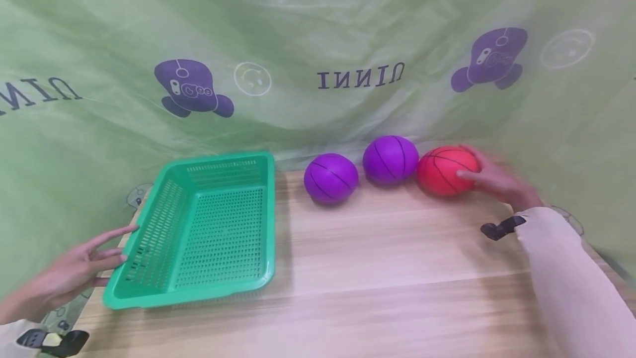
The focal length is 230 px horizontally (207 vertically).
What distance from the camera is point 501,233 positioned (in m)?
0.41

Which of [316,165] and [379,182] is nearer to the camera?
[316,165]

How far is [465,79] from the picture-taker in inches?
20.44

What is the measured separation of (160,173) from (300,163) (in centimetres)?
34.3

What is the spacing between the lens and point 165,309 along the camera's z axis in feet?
1.43

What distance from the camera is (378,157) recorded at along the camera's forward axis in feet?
1.75

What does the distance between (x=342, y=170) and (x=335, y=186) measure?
0.147 ft

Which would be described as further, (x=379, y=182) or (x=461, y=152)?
(x=379, y=182)

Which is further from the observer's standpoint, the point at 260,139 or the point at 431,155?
the point at 260,139

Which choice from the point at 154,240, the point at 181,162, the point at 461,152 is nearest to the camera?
the point at 154,240

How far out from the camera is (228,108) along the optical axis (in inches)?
19.45

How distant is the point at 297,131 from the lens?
57.2cm

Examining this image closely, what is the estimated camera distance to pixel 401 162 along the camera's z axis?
521 millimetres

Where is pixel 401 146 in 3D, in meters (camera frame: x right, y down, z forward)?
(0.188, -0.081, 0.526)

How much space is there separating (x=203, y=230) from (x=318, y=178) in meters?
0.30

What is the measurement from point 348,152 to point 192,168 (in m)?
0.41

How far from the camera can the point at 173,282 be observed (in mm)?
460

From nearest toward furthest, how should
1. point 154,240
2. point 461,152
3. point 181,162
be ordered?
1. point 154,240
2. point 461,152
3. point 181,162

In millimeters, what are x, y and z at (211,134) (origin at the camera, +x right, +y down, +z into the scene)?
(-257, -120, 555)

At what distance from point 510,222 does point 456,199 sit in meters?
0.16

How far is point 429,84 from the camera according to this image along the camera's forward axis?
526 mm

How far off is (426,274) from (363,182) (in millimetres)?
283

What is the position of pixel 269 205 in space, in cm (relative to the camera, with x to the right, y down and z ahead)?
(-9.9, 5.7, 46.6)
